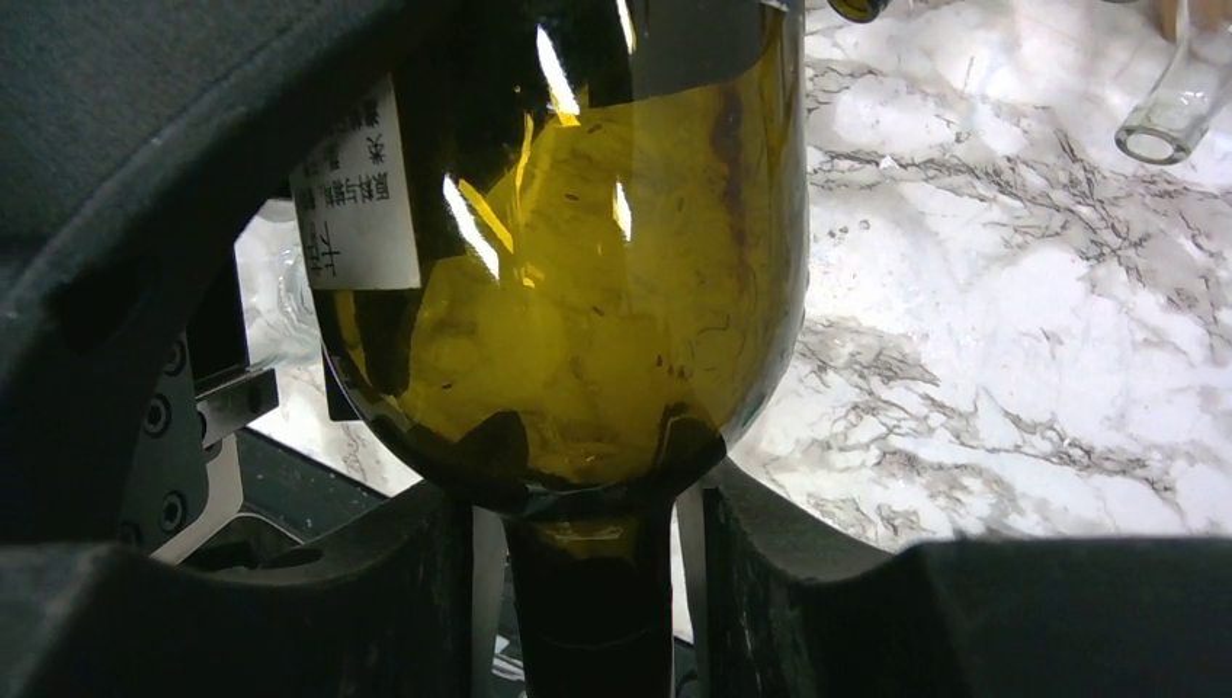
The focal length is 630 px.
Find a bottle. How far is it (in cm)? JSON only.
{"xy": [554, 192], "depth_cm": 7.0}
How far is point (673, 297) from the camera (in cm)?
7.9
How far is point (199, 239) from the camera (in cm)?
5.3
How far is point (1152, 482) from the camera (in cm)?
35.4
